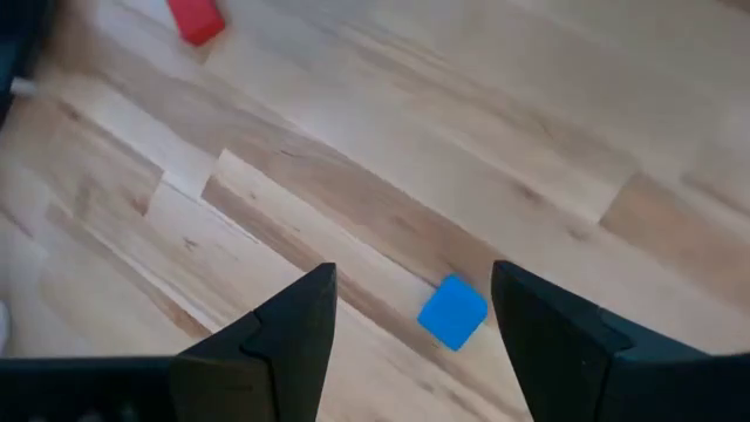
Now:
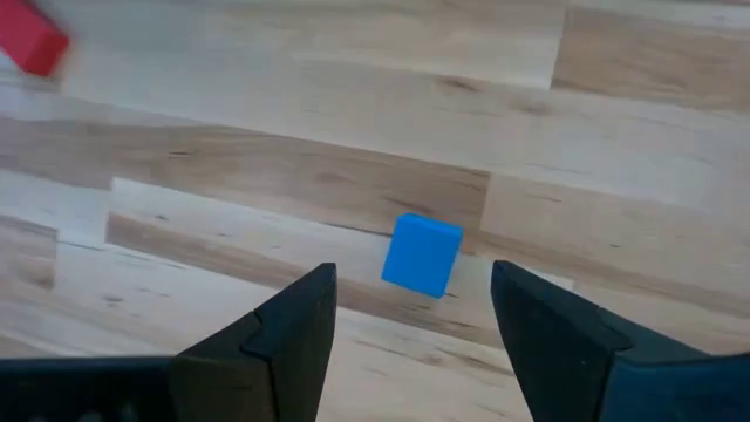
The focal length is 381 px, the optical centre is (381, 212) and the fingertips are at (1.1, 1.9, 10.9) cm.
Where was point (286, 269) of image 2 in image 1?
[340, 277]
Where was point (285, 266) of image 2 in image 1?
[340, 275]
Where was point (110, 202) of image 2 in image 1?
[214, 167]
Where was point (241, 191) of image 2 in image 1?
[324, 202]
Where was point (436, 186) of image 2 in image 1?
[482, 263]
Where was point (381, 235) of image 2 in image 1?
[428, 283]
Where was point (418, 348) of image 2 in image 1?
[420, 374]
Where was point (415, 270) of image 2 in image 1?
[445, 323]
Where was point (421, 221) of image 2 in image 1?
[462, 286]
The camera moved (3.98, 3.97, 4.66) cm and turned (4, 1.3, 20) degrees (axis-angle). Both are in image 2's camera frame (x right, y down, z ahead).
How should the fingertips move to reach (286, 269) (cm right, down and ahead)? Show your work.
In image 1: (340, 277)
Lens distortion: small
Corrected for the turn = (340, 277) rotated by (-4, -1.3, -20) degrees = (361, 316)
Parallax in x = 361 − 286 = 75 px
Pixels from centre = 361 − 381 = -20 px
Depth = (focal length × move right − pixels from centre × move ahead) ÷ parallax = (381 × 3.98 − (-20) × 4.66) ÷ 75 = (1516.38 − (-93.2)) ÷ 75 = 1609.58 ÷ 75 = 21.5 cm
Right of the camera = (x − centre x) × depth ÷ focal length = (286 − 381) × 21.5 ÷ 381 = -5.4 cm
Down from the camera = (y − centre y) × depth ÷ focal length = (269 − 212) × 21.5 ÷ 381 = 3.2 cm
Offset = (right, down, depth) − fingertips = (-5.4, 3.2, 21.5) − (1.1, 1.9, 10.9) = (-6.5, 1.3, 10.6) cm
Between the fingers? no
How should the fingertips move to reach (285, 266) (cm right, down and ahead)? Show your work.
In image 1: (340, 275)
Lens distortion: small
Corrected for the turn = (340, 275) rotated by (-4, -1.3, -20) degrees = (360, 314)
Parallax in x = 360 − 285 = 75 px
Pixels from centre = 360 − 381 = -21 px
Depth = (focal length × move right − pixels from centre × move ahead) ÷ parallax = (381 × 3.98 − (-21) × 4.66) ÷ 75 = (1516.38 − (-97.86)) ÷ 75 = 1614.24 ÷ 75 = 21.5 cm
Right of the camera = (x − centre x) × depth ÷ focal length = (285 − 381) × 21.5 ÷ 381 = -5.4 cm
Down from the camera = (y − centre y) × depth ÷ focal length = (266 − 212) × 21.5 ÷ 381 = 3.0 cm
Offset = (right, down, depth) − fingertips = (-5.4, 3.0, 21.5) − (1.1, 1.9, 10.9) = (-6.5, 1.1, 10.6) cm
Between the fingers? no
